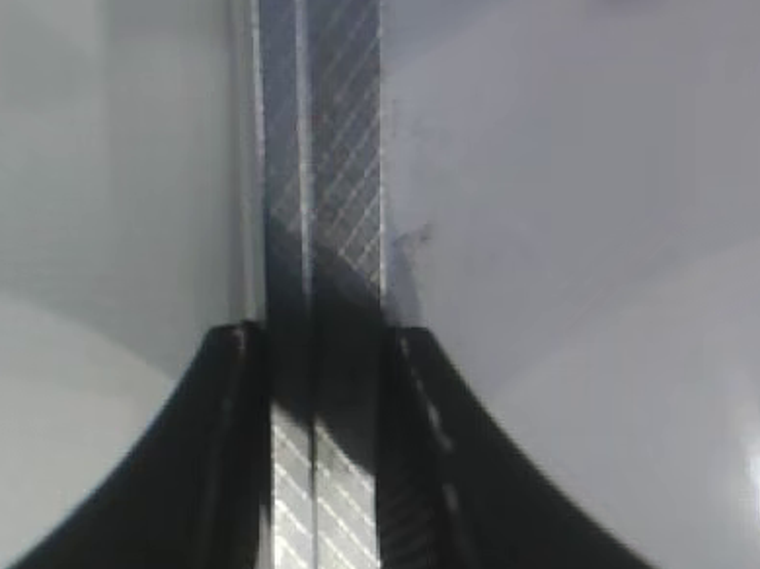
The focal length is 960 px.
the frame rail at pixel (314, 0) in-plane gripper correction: Left 0.1 centimetres, then up 4.5 centimetres.
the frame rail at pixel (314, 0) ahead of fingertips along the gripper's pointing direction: 2.3 centimetres.
